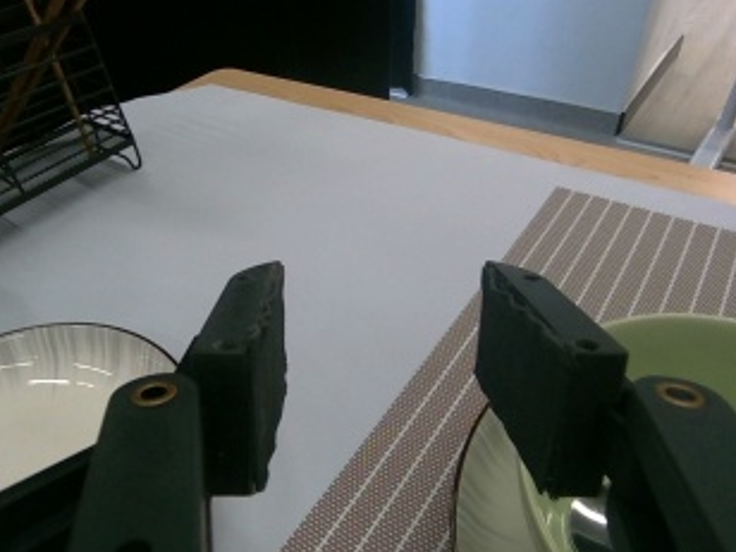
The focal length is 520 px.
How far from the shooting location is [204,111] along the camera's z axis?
0.53 metres

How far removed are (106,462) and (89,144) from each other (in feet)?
1.36

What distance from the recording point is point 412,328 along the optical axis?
0.938ft

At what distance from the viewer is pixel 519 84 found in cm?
180.5

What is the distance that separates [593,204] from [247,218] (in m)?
0.24

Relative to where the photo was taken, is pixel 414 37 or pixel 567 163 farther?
pixel 414 37

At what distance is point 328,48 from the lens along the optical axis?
4.911ft

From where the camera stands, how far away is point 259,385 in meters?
0.07

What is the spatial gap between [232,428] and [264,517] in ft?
0.53

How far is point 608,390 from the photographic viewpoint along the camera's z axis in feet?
0.24

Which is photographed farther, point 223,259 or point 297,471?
point 223,259

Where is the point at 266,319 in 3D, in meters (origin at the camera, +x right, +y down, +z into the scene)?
(-0.016, 0.007, 0.082)

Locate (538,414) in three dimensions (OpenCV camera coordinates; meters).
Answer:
(0.025, 0.021, 0.079)

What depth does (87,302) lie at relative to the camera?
0.32m

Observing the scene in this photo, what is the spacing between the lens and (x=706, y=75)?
6.564ft

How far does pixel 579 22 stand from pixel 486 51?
317 millimetres

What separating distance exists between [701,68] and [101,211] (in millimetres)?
2347

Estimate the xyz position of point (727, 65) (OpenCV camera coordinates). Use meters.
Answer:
(1.368, -0.803, 2.045)

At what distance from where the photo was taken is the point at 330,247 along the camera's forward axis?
34.4 centimetres

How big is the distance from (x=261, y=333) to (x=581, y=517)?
159mm

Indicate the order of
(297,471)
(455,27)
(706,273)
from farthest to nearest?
1. (455,27)
2. (706,273)
3. (297,471)

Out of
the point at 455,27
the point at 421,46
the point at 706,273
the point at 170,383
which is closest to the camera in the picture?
the point at 170,383

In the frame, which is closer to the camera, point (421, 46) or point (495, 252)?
point (495, 252)
